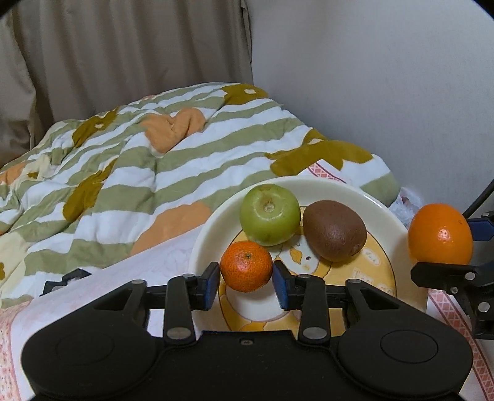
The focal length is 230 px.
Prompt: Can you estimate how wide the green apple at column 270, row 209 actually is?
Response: That'd be about 50 mm.

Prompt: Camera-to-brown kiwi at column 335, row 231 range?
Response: 176 mm.

